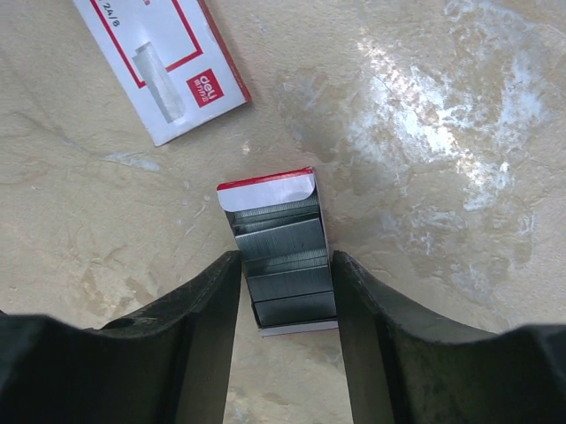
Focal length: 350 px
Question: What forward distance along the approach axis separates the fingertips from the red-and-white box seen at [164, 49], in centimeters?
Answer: 3.7

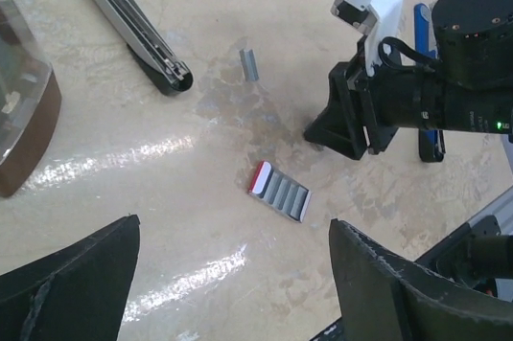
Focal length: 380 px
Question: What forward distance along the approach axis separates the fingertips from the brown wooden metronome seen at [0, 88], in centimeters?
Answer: 8.0

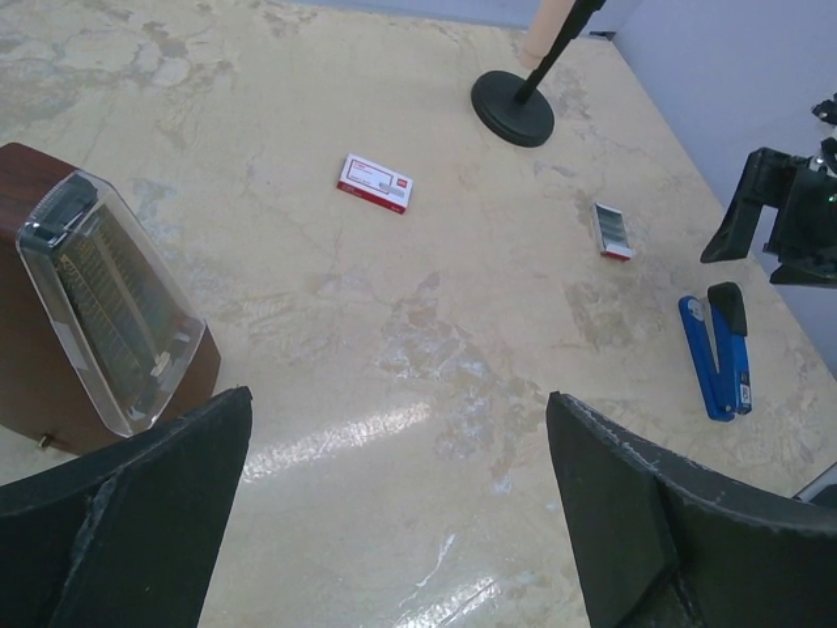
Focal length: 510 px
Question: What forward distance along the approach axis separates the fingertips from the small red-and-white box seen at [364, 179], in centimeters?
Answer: 33.9

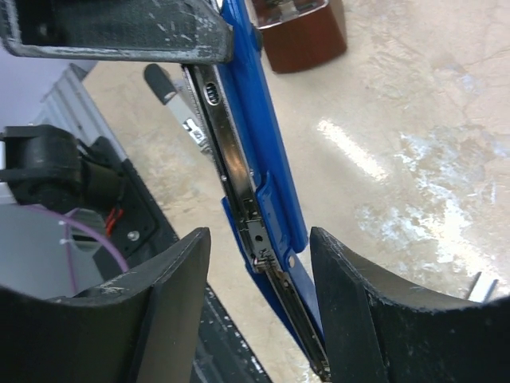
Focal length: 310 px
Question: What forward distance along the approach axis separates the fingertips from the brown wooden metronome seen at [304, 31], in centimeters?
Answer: 25.9

